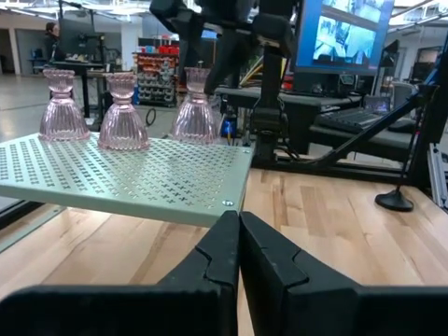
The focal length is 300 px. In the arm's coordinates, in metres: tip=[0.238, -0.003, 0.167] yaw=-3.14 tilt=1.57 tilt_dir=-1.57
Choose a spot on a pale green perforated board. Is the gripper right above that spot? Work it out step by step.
Pale green perforated board: at (97, 173)
Spot straight below the gripper: (230, 333)
Gap right in the picture ≈ -0.120 m
Gap up in the picture ≈ 0.176 m
Picture right, in the arm's axes = (cos(yaw), sin(yaw)) = (cos(-3.14), sin(-3.14)) = (-1.000, -0.002)
Picture up, in the arm's axes = (-sin(yaw), cos(yaw)) = (0.002, -1.000)
Move = gap right × picture right + gap up × picture up = -0.120 × (-1.000, -0.002) + 0.176 × (0.002, -1.000) = (0.120, -0.176) m
New position = tip + move = (0.238, -0.003) + (0.120, -0.176) = (0.358, -0.179) m
Length of the move = √(0.120² + (-0.176)²) = 0.213 m
Lined up (within 0.02 m)? 0.213 ≥ 0.02, so no
